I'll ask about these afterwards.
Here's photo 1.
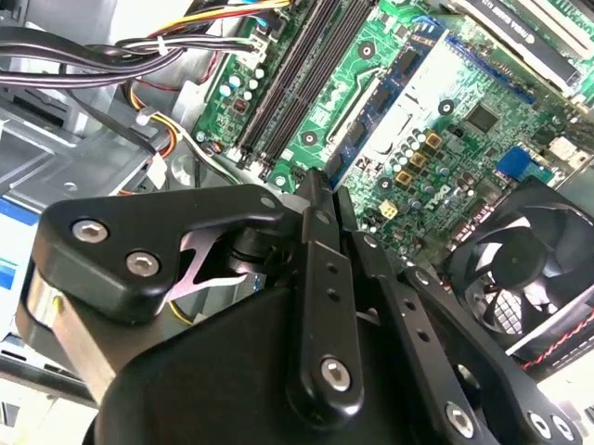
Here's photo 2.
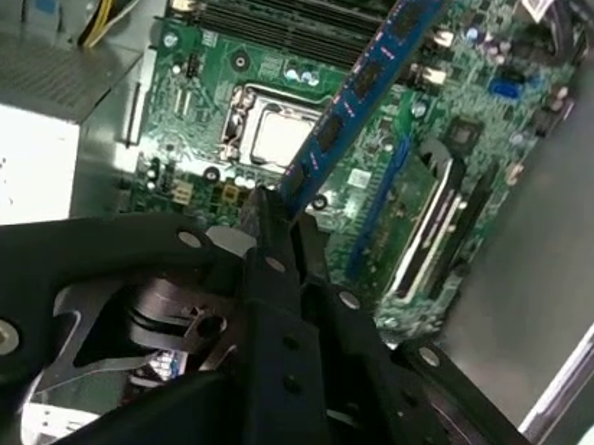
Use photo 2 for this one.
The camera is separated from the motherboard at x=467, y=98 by 36.8 centimetres.
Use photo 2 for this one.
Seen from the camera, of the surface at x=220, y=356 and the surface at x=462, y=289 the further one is the surface at x=462, y=289.
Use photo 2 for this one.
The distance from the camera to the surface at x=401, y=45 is 14.8 centimetres.
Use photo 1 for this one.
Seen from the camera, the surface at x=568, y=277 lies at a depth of 19.6 centimetres.
